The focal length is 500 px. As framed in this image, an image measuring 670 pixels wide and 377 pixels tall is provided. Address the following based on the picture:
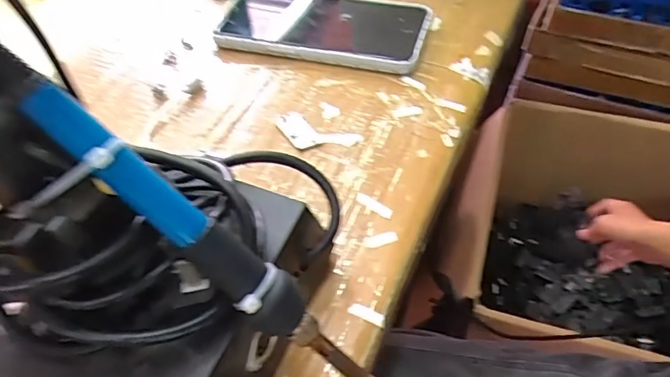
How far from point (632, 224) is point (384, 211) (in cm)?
37.9

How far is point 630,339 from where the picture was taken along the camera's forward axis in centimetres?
84.0

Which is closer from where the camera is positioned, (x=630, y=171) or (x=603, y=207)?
(x=603, y=207)

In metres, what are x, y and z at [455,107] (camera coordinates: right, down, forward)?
(0.084, -0.057, 0.347)

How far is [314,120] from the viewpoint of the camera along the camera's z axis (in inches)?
13.51

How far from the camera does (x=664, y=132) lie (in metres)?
0.834

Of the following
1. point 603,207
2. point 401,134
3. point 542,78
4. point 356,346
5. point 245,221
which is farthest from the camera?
point 542,78

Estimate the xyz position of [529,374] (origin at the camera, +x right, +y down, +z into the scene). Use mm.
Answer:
(164, 157, 420)

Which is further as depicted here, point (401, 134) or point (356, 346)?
point (401, 134)

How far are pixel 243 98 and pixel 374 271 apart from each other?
16.6cm

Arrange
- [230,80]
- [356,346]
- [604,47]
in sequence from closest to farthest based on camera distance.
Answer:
1. [356,346]
2. [230,80]
3. [604,47]

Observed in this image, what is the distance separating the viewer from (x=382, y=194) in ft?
0.992

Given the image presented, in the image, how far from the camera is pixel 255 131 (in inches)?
13.27

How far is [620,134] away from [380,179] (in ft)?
2.347

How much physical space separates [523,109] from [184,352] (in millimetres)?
828

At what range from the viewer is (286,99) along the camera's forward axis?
0.357m

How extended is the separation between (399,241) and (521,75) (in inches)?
31.46

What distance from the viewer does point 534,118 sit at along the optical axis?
2.892ft

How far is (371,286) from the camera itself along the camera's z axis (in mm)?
267

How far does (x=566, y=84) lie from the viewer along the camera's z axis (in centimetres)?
93.1

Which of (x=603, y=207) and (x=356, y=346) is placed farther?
(x=603, y=207)

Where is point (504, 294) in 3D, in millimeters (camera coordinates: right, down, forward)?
(324, 203, 952)

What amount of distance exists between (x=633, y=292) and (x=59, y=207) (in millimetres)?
956
